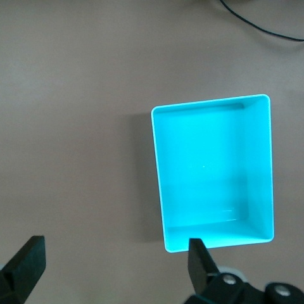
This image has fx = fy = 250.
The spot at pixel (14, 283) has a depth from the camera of 11.0 centimetres.
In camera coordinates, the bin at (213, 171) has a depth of 62.7 centimetres.
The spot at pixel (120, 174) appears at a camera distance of 61.3 centimetres.
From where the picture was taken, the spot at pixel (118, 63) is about 57.4 centimetres away.
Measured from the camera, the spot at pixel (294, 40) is 59.3 centimetres away.
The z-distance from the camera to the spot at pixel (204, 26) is 57.5 centimetres.
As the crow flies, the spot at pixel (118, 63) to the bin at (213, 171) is 35.1 centimetres.
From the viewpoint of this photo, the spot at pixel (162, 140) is 60.7 centimetres away.
